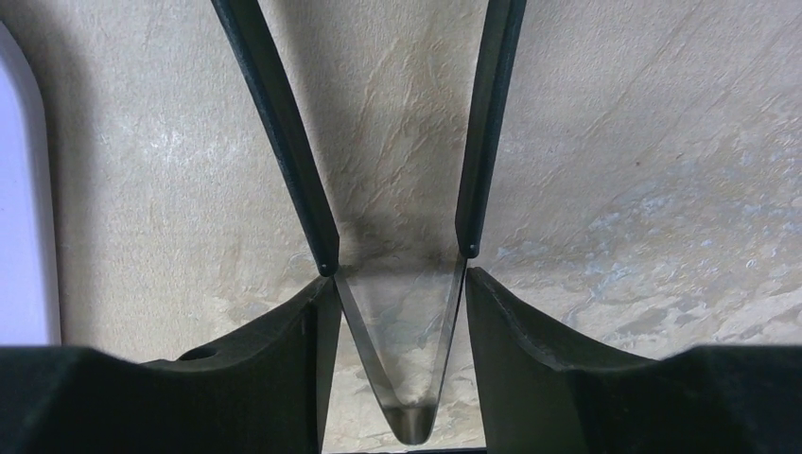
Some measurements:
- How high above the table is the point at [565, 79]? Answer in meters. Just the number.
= 0.000
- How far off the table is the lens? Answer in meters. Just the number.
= 0.121
